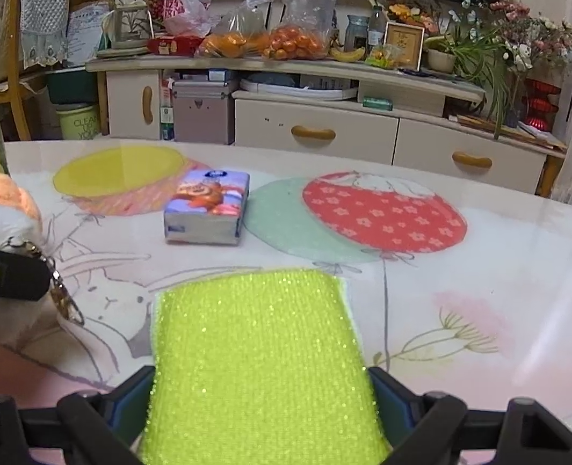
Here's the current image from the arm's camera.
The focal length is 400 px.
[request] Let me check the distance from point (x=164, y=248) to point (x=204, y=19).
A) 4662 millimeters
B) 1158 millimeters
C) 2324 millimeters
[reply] B)
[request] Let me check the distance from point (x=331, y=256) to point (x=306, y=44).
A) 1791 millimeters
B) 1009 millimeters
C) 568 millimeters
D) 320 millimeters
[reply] B)
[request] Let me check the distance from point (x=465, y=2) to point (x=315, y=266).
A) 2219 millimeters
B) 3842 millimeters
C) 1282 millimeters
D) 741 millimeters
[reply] C)
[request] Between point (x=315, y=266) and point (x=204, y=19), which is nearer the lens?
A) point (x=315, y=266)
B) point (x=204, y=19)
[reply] A)
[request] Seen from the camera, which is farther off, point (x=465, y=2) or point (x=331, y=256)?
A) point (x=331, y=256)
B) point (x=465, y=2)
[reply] B)
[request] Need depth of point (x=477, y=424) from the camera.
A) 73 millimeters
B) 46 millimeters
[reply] A)
